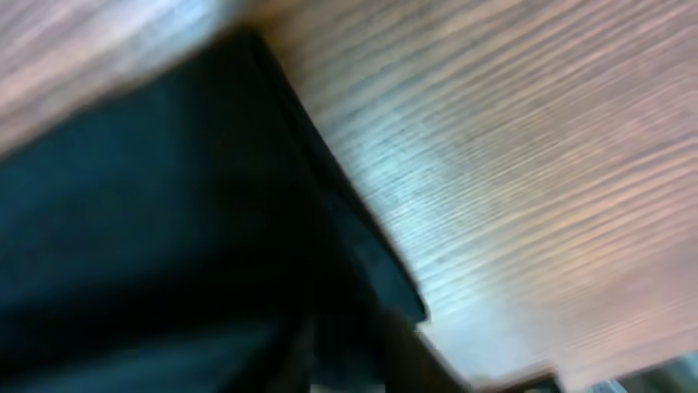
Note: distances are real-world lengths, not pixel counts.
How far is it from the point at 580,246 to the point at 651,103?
0.08 m

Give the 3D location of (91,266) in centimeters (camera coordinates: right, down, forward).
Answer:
(-11.0, 3.1, 15.1)

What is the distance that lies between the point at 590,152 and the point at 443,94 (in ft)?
0.26

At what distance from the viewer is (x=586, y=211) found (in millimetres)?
180

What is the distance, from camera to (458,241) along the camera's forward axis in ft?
0.60

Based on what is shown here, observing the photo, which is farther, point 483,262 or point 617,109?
point 483,262

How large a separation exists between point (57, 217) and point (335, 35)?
0.417 ft

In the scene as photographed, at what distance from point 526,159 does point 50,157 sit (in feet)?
0.61

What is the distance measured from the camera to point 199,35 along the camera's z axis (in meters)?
0.11

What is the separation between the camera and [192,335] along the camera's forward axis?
18.0 centimetres

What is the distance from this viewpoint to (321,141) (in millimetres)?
138

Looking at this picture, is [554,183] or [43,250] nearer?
[43,250]

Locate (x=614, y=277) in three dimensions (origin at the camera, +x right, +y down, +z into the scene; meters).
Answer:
(0.169, 0.052, 0.220)

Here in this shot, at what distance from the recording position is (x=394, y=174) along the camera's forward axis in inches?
5.97

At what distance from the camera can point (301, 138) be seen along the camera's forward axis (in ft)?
0.44

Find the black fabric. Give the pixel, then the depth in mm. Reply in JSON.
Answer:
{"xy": [143, 218], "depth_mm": 142}

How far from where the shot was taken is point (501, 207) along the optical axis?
0.17 meters

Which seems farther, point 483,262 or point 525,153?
point 483,262
